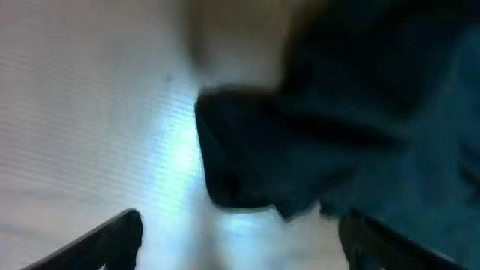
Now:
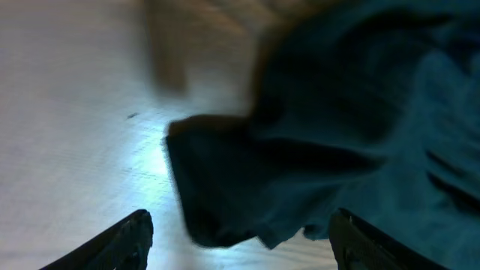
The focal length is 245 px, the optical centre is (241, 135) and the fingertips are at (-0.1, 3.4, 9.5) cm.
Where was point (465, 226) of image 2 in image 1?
out of view
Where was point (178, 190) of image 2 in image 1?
[202, 157]
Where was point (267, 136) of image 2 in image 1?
[292, 107]
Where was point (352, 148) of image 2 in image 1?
[377, 125]
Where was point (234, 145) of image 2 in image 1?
[261, 113]
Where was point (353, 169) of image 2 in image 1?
[376, 146]
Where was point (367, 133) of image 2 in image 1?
[393, 111]
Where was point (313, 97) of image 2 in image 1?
[342, 73]
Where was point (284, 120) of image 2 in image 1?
[310, 92]
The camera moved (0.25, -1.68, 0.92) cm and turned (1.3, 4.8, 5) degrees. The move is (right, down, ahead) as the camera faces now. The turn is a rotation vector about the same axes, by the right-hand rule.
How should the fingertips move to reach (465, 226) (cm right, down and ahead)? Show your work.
Same point in image 1: out of view, so can't triangulate
Depth by eye ≈ 21.2 cm
Right of the camera ≈ 19.6 cm
Down from the camera ≈ 8.0 cm
Offset = (right, down, depth) - fingertips = (19.6, 8.0, 21.2) - (-0.1, 3.4, 9.5) = (19.7, 4.6, 11.7) cm
Between the fingers? no
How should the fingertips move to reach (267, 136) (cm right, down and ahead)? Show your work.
Same point in image 1: (292, 107)
Lens distortion: small
Without the rotation = (292, 107) rotated by (-1.3, -4.8, -5) degrees = (268, 110)
Shift in y = 110 - 136 = -26 px
Pixels from centre = 110 - 135 = -25 px
Depth = (focal length * move down - pixels from centre * move ahead) / shift = (245 * (-1.68) - (-25) * 0.92) / (-26) = (-411.6 - (-23)) / (-26) = -388.6 / (-26) = 14.9 cm
Right of the camera = (x - centre x) * depth / focal length = (267 - 241) * 14.9 / 245 = 1.6 cm
Down from the camera = (y - centre y) * depth / focal length = (136 - 135) * 14.9 / 245 = 0.1 cm
Offset = (right, down, depth) - fingertips = (1.6, 0.1, 14.9) - (-0.1, 3.4, 9.5) = (1.7, -3.3, 5.4) cm
Between the fingers? no
